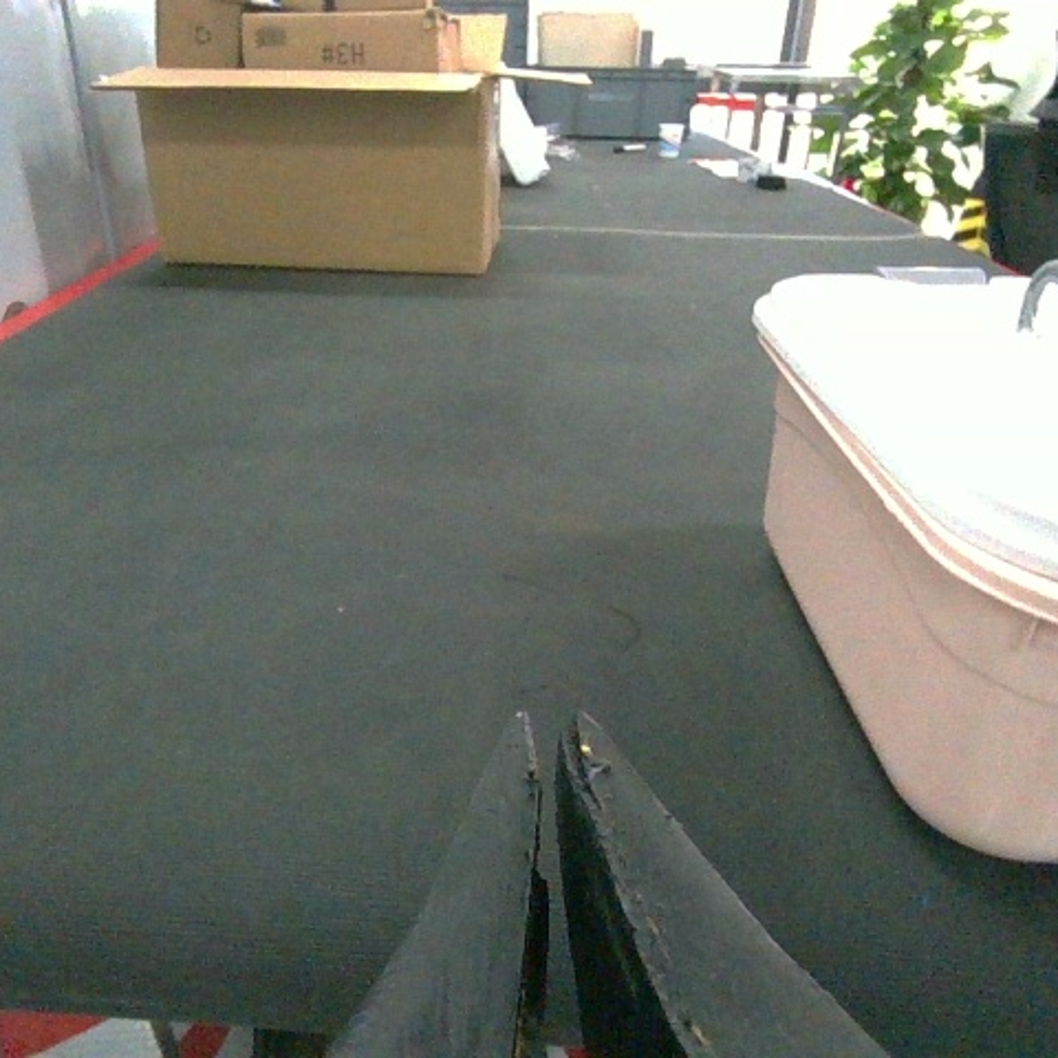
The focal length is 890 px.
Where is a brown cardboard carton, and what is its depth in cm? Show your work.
Location: (197, 31)
Edge pixels: (157, 34), (239, 34)
Span in the image = 239 - 157 = 82 px
Real span ≈ 10.7 cm
Distance = focal length · real span / span in the image = 890 · 10.7 / 82 = 116.1 cm
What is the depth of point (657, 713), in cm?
43.9
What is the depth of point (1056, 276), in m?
0.41
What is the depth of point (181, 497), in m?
0.64
